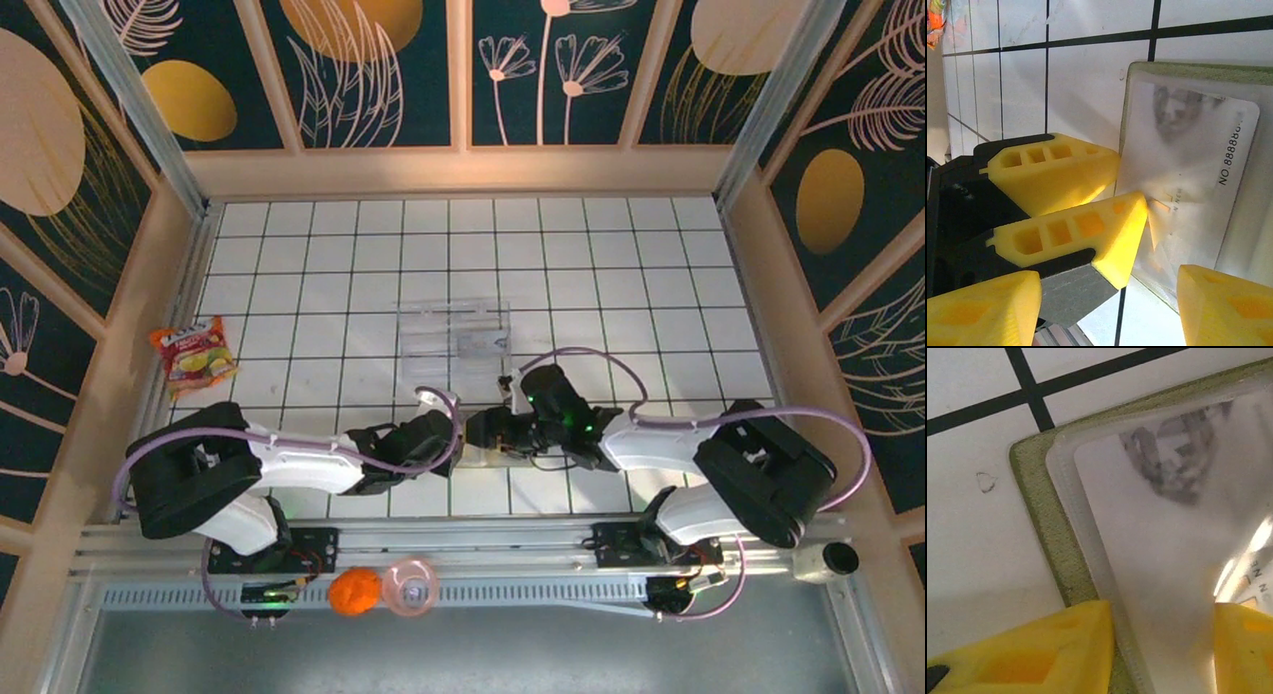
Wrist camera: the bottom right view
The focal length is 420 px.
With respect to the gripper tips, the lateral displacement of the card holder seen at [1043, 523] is 1.1 in left.
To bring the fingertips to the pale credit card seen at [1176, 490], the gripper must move 0.2 in right, 0.9 in up and 0.8 in forward.
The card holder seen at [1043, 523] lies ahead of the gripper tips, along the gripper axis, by 0.6 in.
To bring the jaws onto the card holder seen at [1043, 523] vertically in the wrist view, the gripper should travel 0.7 in up.
